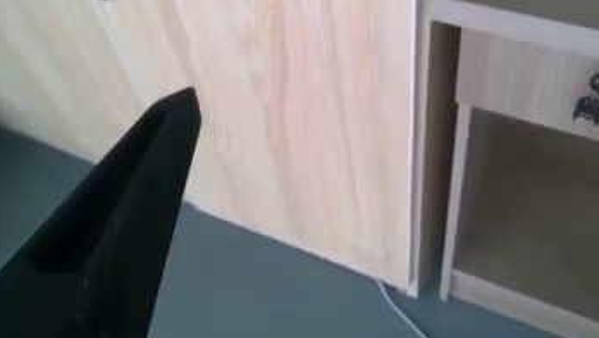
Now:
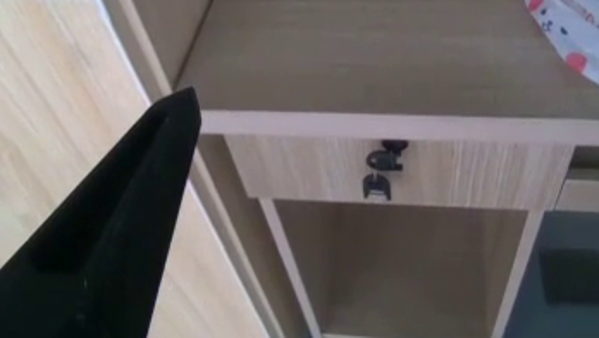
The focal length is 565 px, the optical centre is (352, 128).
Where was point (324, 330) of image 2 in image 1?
[455, 265]
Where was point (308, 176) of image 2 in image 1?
[521, 91]
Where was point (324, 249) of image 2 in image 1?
[476, 190]
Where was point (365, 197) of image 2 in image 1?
[573, 119]
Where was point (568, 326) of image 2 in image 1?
out of view
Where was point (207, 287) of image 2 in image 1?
[377, 184]
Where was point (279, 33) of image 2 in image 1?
out of view
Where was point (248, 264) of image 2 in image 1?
[422, 172]
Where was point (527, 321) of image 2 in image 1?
out of view
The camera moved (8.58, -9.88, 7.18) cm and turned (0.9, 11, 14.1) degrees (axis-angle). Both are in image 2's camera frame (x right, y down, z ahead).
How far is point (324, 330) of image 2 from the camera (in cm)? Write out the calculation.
In image 1: (455, 265)
Lens distortion: small
Corrected for the turn = (455, 265) rotated by (-0.9, -11, -14.1) degrees = (377, 256)
Shift in y = 256 − 330 = -74 px
Pixels from centre = 256 − 128 = 128 px
Depth = (focal length × move down − pixels from centre × move ahead) ÷ shift = (565 × (-9.88) − 128 × 7.18) ÷ (-74) = (-5582.2 − 919.04) ÷ (-74) = -6501.24 ÷ (-74) = 87.9 cm
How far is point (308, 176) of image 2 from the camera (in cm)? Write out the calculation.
In image 1: (521, 91)
Lens distortion: small
Corrected for the turn = (521, 91) rotated by (-0.9, -11, -14.1) degrees = (396, 75)
Shift in y = 75 − 176 = -101 px
Pixels from centre = 75 − 128 = -53 px
Depth = (focal length × move down − pixels from centre × move ahead) ÷ shift = (565 × (-9.88) − (-53) × 7.18) ÷ (-101) = (-5582.2 − (-380.54)) ÷ (-101) = -5201.66 ÷ (-101) = 51.5 cm
